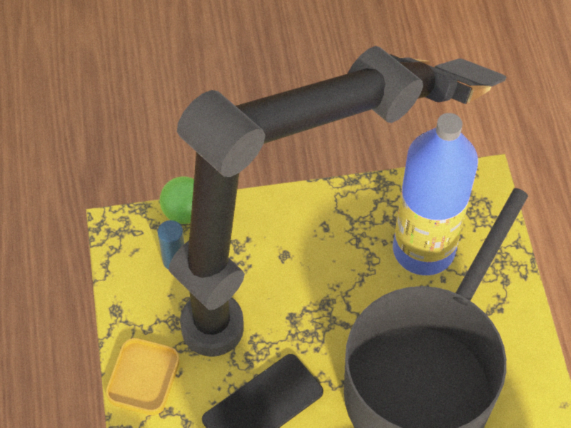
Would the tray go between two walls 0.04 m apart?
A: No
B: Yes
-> A
